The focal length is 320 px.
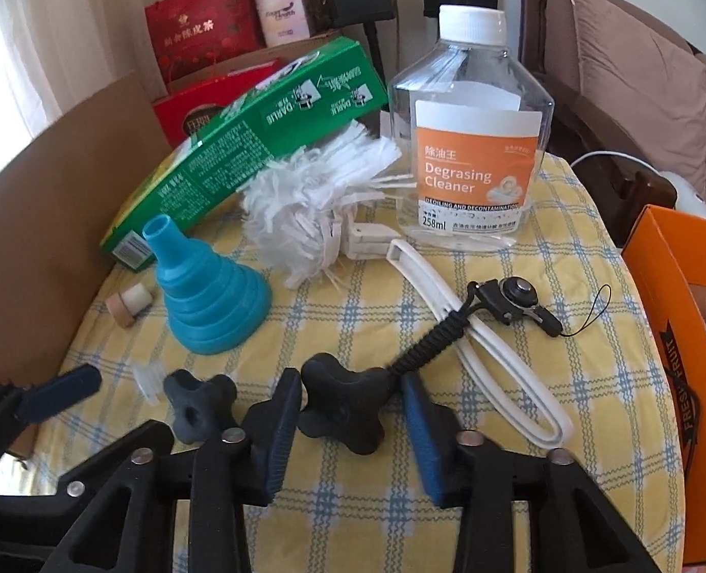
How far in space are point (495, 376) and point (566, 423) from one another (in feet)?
0.14

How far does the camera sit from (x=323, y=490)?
0.354 feet

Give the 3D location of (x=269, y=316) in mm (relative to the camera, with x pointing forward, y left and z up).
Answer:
(168, 46, -17)

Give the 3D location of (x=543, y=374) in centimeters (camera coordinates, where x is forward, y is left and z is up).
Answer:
(12.5, -9.0, -4.1)

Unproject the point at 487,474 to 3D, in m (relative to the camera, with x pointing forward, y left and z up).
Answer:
(0.061, -0.033, -0.045)

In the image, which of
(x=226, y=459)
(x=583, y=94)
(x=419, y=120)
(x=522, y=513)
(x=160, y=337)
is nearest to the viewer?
(x=226, y=459)

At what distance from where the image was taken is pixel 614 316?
0.13 m

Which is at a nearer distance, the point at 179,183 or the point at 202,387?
the point at 202,387

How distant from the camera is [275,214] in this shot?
0.15m

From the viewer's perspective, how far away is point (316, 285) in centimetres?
17.8

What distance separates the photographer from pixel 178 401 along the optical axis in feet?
0.38

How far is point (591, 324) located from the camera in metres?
0.13

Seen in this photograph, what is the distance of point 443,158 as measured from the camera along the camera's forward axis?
0.13 m

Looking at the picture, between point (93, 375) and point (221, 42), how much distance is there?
0.64m

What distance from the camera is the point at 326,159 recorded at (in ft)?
0.54

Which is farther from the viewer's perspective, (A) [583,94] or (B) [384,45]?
(B) [384,45]

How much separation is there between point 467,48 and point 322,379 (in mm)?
146

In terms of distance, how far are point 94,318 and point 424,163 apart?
262 millimetres

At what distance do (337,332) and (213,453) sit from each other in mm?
96

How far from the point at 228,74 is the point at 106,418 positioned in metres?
0.58

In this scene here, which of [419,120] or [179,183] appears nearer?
[419,120]

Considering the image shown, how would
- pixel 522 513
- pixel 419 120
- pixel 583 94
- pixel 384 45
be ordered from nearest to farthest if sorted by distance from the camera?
1. pixel 522 513
2. pixel 419 120
3. pixel 583 94
4. pixel 384 45

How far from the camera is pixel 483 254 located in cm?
17.6
